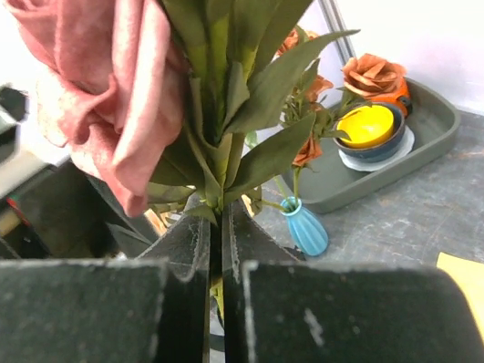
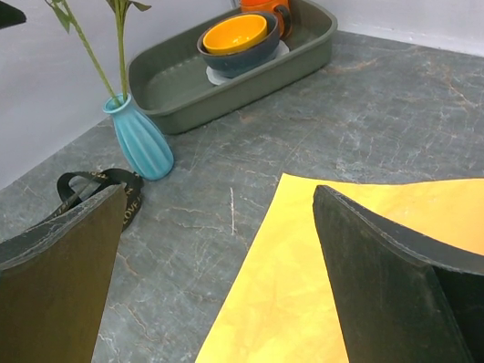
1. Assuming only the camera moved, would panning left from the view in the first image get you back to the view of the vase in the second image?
no
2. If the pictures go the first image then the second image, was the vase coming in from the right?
yes
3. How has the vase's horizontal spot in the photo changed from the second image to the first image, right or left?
right
